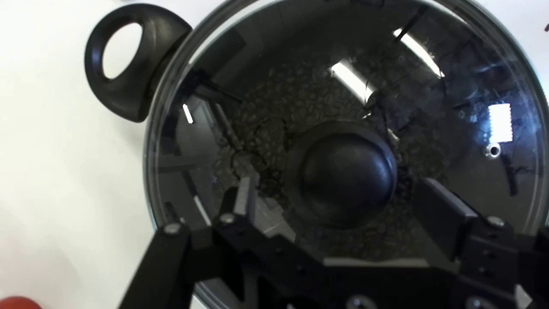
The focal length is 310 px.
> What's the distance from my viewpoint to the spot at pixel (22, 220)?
34.5 cm
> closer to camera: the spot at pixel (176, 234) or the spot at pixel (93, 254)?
The spot at pixel (176, 234)
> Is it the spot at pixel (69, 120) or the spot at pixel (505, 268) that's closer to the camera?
The spot at pixel (505, 268)
